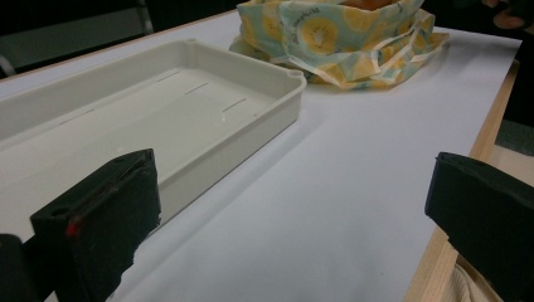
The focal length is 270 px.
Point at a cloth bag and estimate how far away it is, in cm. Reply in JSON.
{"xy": [357, 48], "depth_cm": 32.6}
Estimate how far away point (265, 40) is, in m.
0.324
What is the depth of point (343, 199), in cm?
20.1
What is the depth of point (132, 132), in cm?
26.6
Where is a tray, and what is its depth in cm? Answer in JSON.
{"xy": [185, 100], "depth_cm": 30.8}
